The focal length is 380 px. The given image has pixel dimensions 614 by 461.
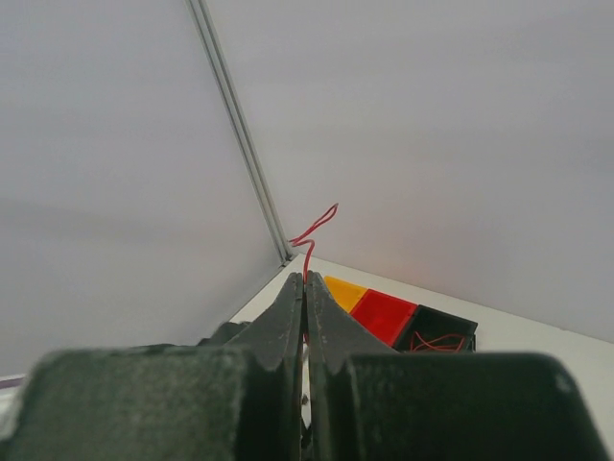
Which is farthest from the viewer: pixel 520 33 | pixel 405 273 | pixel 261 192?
pixel 261 192

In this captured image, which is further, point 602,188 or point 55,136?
point 55,136

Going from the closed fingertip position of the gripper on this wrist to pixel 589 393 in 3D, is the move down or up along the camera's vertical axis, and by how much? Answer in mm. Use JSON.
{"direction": "down", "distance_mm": 259}

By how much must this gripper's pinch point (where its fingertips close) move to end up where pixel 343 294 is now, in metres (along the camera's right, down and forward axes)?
(0.092, 0.127, 0.757)

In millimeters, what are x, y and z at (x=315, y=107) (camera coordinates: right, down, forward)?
(18, -271, 792)

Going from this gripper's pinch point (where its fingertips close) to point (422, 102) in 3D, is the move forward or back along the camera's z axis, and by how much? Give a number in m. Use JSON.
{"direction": "forward", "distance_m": 0.493}

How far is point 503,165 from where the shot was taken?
0.624 metres

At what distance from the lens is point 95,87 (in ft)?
2.260

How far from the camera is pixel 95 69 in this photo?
68.2 centimetres

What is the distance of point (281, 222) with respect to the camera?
1.133 m

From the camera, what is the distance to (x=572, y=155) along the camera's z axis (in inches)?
21.69

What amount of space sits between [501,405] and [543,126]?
64.6cm

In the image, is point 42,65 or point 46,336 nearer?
point 42,65

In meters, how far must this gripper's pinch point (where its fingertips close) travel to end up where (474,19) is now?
0.547

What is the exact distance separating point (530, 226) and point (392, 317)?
33.8 cm

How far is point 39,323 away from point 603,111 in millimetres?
997

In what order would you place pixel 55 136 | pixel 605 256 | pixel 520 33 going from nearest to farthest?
1. pixel 520 33
2. pixel 605 256
3. pixel 55 136

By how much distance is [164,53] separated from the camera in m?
0.773

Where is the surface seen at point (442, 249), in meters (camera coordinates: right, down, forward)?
(0.299, 0.032, 0.814)

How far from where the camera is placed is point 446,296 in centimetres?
89.2

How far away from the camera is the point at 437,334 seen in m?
0.776

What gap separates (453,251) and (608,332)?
31.0cm

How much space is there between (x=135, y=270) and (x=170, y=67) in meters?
0.450

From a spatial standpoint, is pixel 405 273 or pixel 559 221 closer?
pixel 559 221

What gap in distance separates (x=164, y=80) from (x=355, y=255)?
0.623 metres

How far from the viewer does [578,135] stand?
531 mm

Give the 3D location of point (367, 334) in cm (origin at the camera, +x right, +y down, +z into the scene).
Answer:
(1.4, 2.3, 8.5)
